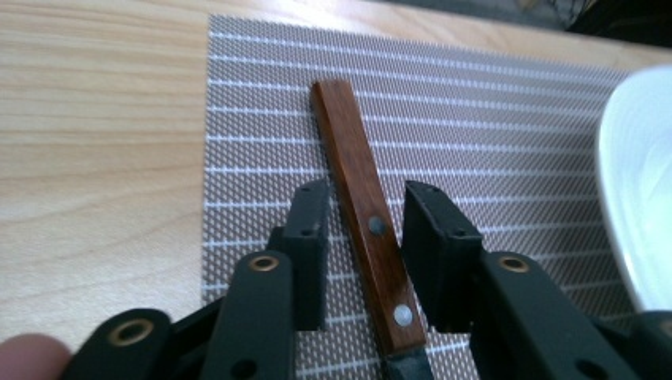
The striped placemat or the wooden-handled knife, farther from camera?
A) the striped placemat
B) the wooden-handled knife
Answer:
A)
The wooden-handled knife width?
A) 1.3 centimetres
B) 10.3 centimetres
C) 2.7 centimetres
D) 5.2 centimetres
Answer:
A)
